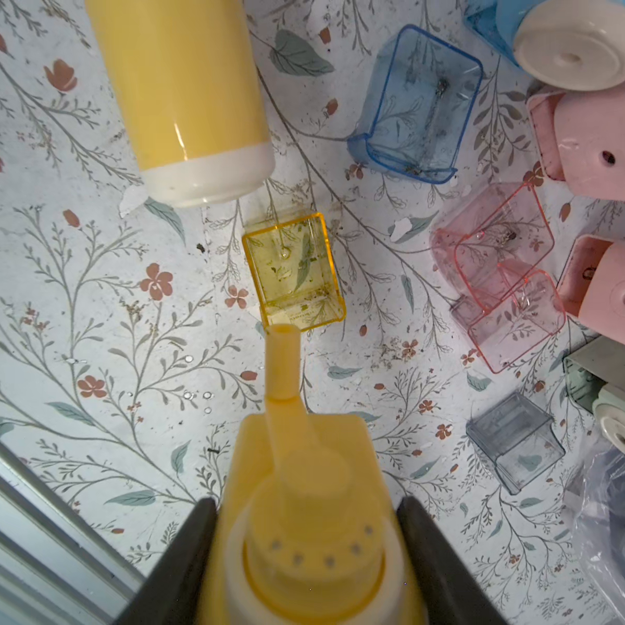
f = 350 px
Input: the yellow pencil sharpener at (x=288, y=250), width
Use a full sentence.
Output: Side to side, the width of the yellow pencil sharpener at (x=288, y=250) is about 5.1cm.
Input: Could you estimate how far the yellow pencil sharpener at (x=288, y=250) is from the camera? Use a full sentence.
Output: The yellow pencil sharpener at (x=288, y=250) is at a depth of 21.3cm.
